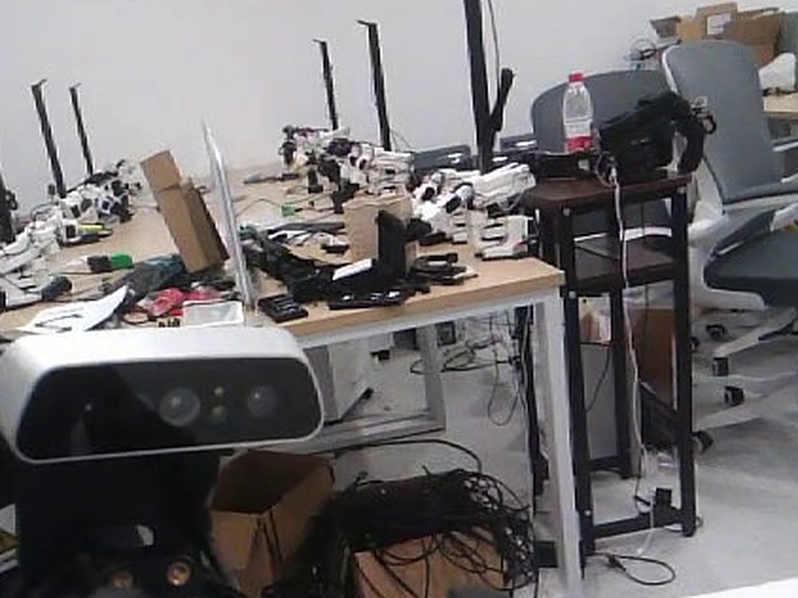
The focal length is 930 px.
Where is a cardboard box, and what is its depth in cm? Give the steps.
Pixel: (396, 576)
Edge pixels: (358, 591), (500, 558)
Span in pixels = √((500 - 358)² + (591 - 558)²) = 146 px
Physical span ≈ 31.4 cm
Depth = focal length × physical span / span in pixels = 930 × 31.4 / 146 = 200.0 cm
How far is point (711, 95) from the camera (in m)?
2.365
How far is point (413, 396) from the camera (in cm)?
335.5
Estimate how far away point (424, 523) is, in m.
2.098
